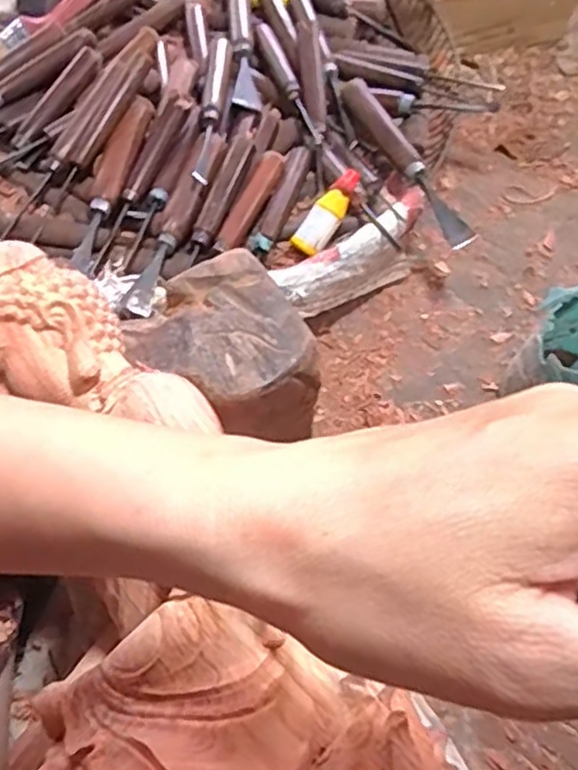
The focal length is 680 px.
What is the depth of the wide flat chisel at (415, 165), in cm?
55.1
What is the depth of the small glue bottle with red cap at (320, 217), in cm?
53.1
